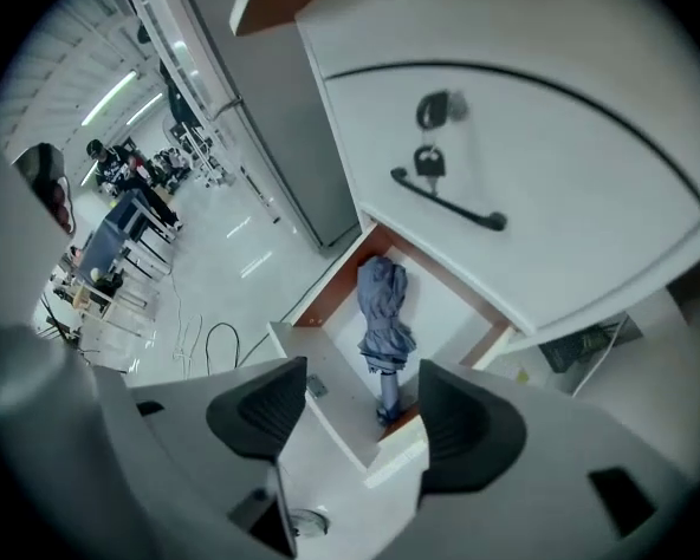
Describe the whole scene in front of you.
Your two dark-tipped gripper fingers are in front of an open drawer that holds a folded blue-grey umbrella. Above it is a white cabinet front with a dark handle and keys hanging from a lock. On the left, a person in dark clothes and a cap stands near tables on a shiny pale floor with cables running across it.

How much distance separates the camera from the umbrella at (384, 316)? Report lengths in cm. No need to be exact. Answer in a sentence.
From where the picture was taken, the umbrella at (384, 316) is about 32 centimetres away.

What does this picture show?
A gripper reaches toward an open drawer with a folded blue-grey umbrella inside, in a bright indoor workspace.

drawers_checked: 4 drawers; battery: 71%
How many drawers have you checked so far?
4 drawers

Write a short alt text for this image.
Wrist view of a gripper over an open drawer holding a folded umbrella.

